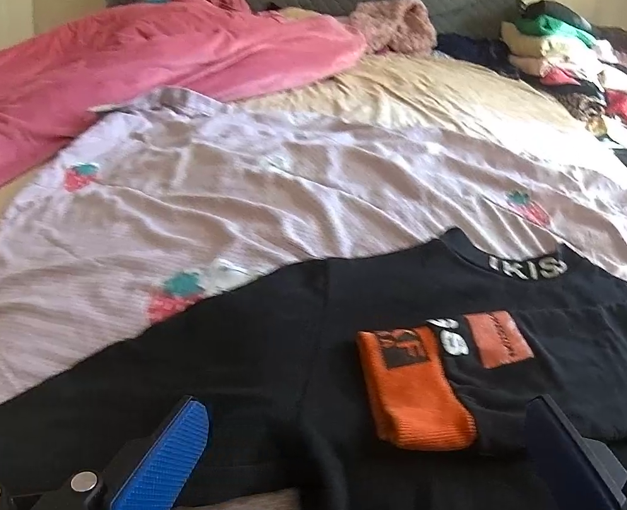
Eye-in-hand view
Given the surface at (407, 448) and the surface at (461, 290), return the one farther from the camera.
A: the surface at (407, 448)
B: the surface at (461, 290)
B
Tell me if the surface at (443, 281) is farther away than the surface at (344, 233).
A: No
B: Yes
A
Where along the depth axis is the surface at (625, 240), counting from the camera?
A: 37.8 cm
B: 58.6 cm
A
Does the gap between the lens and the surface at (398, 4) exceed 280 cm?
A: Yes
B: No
B
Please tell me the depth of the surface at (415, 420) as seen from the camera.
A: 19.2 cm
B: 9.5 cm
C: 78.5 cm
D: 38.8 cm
A
